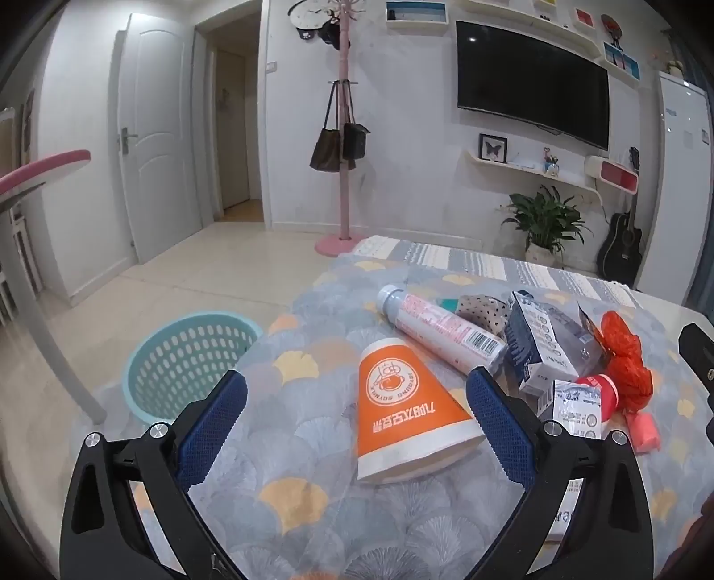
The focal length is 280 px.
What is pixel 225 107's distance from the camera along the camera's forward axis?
2294 millimetres

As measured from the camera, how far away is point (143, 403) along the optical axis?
0.32 metres

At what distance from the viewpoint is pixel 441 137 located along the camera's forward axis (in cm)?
140.8

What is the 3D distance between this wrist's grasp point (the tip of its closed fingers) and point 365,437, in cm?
8.6

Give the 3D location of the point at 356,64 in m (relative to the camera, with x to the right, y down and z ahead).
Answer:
(-0.005, -1.446, 1.278)

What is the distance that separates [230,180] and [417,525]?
10.892ft

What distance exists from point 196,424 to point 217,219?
282.3 centimetres

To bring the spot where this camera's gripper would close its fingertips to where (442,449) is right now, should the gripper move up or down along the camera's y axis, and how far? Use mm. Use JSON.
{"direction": "down", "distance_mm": 64}

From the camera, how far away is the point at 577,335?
0.25 meters

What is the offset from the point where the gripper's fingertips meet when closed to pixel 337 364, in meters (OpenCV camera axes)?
(-0.020, 0.039, 0.155)

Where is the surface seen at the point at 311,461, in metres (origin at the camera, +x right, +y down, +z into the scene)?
(-0.036, 0.132, 0.188)

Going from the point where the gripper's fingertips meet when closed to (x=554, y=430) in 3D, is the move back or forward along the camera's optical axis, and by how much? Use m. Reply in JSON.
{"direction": "back", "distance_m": 0.073}

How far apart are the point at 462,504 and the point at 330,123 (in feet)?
5.45

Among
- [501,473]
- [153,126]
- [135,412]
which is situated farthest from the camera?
[153,126]

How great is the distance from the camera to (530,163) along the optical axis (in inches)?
51.53

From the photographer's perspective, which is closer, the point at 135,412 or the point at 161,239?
the point at 135,412

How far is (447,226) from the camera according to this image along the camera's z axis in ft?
5.50

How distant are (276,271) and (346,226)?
518 mm

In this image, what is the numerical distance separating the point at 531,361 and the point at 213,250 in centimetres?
190.2

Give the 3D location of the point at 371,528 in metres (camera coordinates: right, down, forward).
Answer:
(0.010, 0.162, 0.139)

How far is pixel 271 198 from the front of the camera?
6.194ft

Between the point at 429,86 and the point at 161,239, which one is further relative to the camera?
the point at 161,239

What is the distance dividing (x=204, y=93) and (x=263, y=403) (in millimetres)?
2822

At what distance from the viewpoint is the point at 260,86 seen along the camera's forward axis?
145.1 cm

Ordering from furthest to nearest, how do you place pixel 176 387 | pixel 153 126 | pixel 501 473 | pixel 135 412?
pixel 153 126
pixel 176 387
pixel 135 412
pixel 501 473

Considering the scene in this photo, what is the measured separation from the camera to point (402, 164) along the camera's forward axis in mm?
1560
